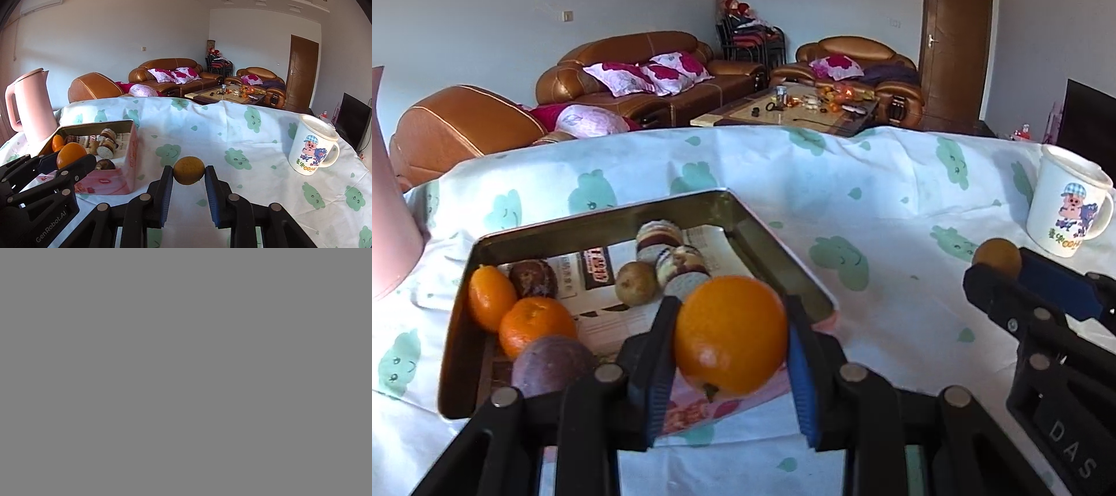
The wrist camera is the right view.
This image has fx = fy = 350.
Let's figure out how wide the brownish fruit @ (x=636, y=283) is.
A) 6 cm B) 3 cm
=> B)
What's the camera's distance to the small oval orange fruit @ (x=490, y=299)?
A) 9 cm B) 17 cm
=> B)
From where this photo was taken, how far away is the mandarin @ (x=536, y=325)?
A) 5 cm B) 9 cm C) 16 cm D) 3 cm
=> C)
